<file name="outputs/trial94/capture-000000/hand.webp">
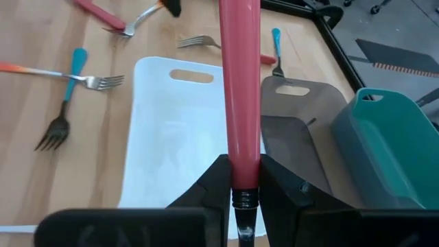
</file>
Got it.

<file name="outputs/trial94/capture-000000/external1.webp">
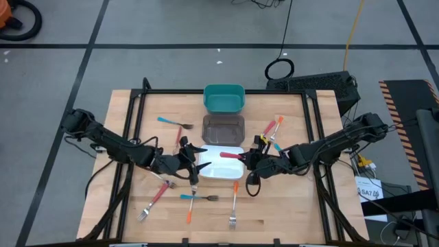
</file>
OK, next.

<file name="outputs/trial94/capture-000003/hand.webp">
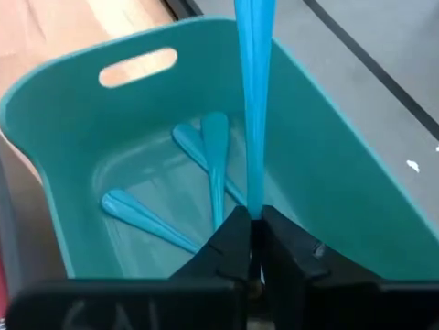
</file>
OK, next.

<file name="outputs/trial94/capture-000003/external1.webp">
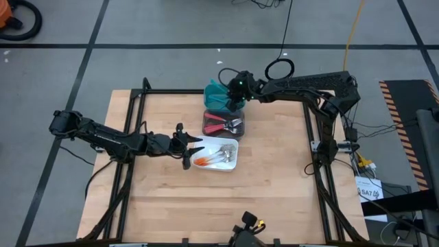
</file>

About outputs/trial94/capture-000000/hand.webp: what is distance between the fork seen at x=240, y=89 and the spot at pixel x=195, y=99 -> 23.0 cm
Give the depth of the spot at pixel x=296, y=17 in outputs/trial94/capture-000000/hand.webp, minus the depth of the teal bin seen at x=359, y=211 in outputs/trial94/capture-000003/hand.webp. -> 44.4 cm
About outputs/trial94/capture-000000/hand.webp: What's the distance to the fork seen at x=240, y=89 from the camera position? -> 9.0 cm
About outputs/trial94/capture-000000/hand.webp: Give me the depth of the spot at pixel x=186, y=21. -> 43.9 cm
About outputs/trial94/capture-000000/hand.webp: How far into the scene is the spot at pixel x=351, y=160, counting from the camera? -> 35.3 cm
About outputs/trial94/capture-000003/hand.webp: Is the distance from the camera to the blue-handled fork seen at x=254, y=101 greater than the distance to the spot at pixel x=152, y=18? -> no
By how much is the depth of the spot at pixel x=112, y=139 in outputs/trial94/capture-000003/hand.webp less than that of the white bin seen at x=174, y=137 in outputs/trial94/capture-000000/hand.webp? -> 10.2 cm
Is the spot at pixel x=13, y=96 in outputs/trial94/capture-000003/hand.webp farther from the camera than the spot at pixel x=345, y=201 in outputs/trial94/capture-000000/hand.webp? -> no
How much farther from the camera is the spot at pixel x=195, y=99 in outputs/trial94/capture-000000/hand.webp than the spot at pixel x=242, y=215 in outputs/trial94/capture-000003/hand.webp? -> 22.0 cm
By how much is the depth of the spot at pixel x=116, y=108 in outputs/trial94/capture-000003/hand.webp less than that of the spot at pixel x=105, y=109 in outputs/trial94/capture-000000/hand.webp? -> 11.0 cm
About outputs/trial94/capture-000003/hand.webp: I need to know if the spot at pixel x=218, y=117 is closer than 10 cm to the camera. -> no
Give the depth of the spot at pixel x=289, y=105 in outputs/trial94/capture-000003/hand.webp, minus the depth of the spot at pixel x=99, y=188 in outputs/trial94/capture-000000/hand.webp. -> -7.0 cm
